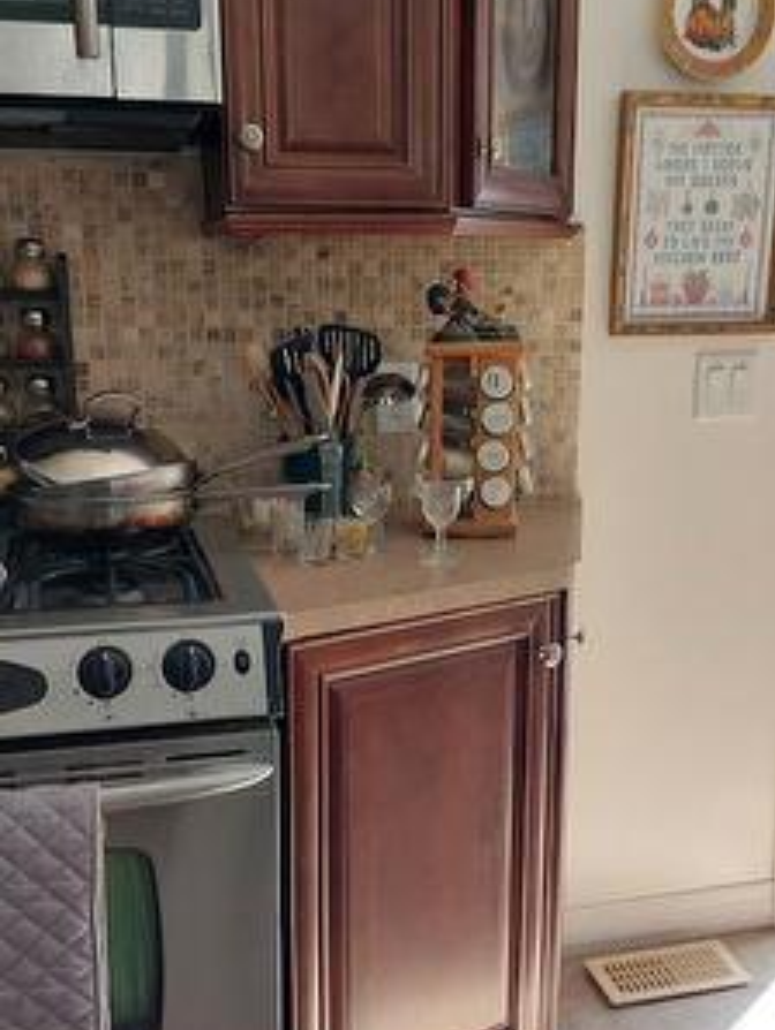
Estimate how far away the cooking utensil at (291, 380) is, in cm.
181.3
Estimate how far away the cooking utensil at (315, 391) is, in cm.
176.2
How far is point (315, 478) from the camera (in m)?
1.752
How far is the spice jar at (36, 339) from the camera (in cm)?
181.7
